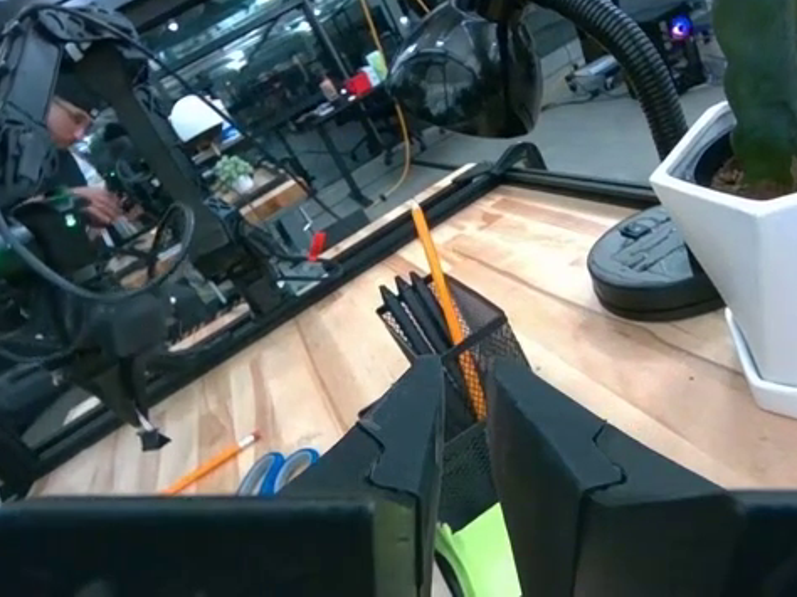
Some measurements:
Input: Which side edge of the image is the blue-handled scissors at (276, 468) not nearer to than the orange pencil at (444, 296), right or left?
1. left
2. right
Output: 2. right
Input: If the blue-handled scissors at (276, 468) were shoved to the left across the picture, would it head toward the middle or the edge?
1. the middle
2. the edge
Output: 2. the edge
